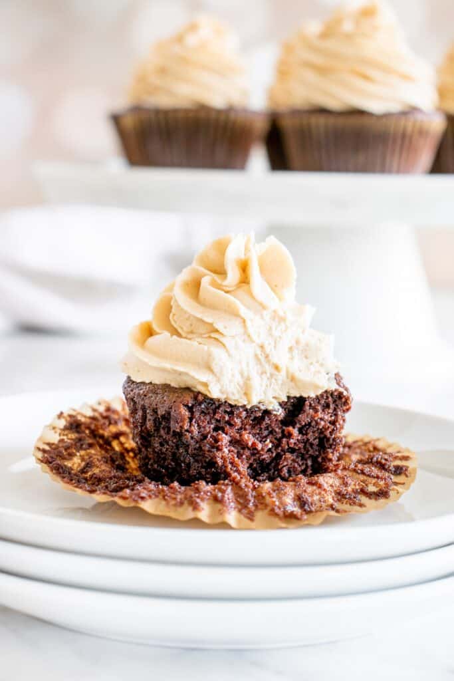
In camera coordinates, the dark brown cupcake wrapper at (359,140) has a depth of 0.635 meters.
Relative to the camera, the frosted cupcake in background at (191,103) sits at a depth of 0.677 meters.
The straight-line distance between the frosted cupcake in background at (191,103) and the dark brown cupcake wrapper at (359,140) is 0.088 meters.
